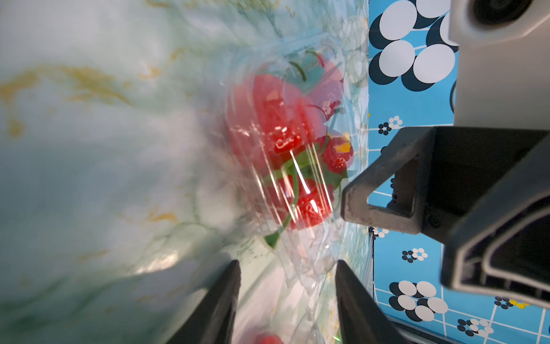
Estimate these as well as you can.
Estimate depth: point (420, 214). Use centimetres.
13.0 cm
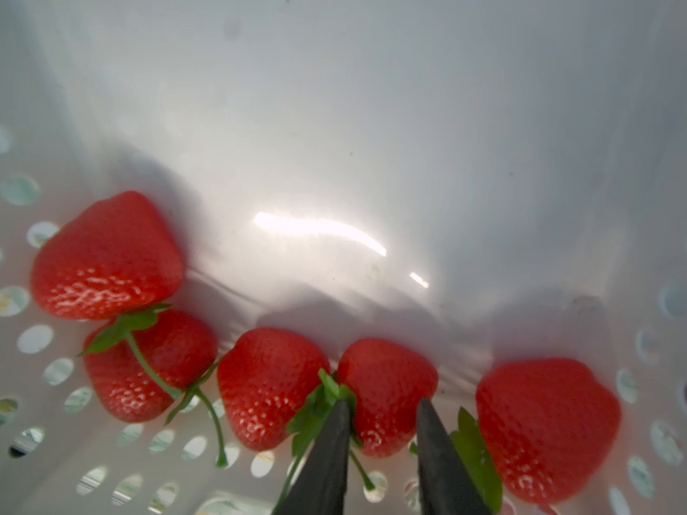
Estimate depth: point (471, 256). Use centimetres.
9.7 cm
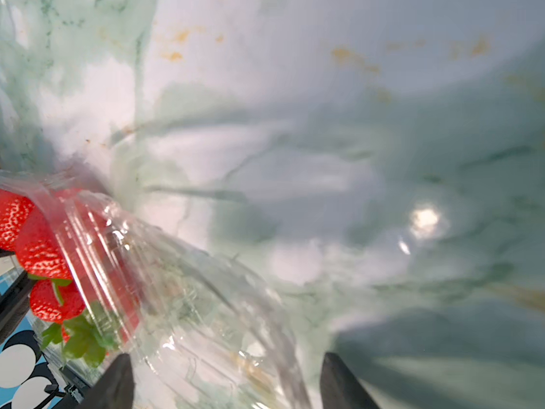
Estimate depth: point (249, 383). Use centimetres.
13.2 cm
